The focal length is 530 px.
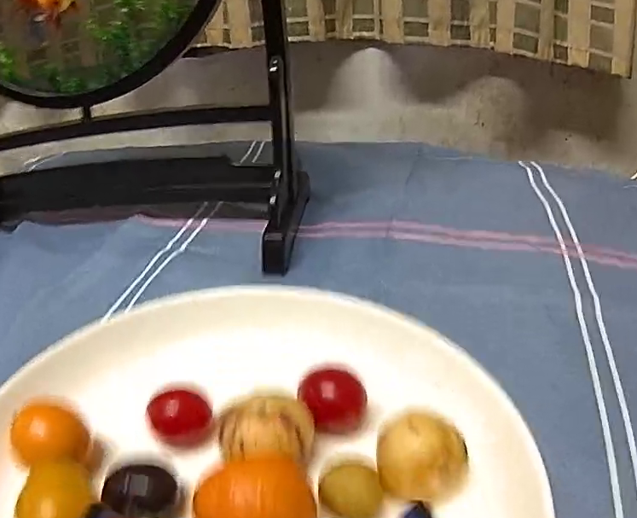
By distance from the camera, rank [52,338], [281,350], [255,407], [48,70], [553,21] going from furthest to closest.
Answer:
1. [553,21]
2. [48,70]
3. [52,338]
4. [281,350]
5. [255,407]

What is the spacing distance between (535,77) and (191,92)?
701 mm

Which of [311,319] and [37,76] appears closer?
[311,319]

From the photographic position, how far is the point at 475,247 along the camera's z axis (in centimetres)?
37.5

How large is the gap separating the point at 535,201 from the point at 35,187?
460 millimetres

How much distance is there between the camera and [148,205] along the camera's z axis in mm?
485

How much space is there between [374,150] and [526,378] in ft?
1.174

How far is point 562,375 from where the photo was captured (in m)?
0.259

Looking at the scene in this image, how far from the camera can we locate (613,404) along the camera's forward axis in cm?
23.6

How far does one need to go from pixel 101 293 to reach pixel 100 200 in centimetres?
12.7

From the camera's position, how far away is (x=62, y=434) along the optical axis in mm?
193

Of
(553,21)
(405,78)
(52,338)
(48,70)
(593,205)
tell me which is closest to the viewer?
(52,338)

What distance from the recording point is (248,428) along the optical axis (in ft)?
0.650

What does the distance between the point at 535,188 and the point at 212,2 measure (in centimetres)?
32.2

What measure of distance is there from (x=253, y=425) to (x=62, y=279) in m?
0.247

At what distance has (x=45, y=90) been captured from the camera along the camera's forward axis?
40.8cm

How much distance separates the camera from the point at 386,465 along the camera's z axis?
189mm

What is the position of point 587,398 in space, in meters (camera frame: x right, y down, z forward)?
(0.143, 0.065, 0.243)

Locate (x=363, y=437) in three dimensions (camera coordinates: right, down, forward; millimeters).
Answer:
(22, 80, 229)

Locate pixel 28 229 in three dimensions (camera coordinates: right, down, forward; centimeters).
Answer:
(-27.8, -4.0, 45.8)

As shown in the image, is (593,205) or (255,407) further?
(593,205)

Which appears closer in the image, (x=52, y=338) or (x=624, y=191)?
(x=52, y=338)

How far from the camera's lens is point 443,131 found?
101.6 centimetres
